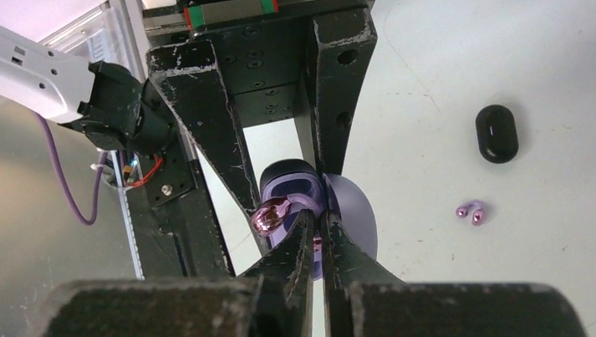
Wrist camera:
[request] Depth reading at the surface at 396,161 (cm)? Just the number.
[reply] 42.2
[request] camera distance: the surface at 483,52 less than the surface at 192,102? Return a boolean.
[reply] False
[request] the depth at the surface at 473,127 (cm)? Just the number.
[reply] 40.4
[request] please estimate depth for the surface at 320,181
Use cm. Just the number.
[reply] 15.6
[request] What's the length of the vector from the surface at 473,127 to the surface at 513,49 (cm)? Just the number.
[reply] 10.9
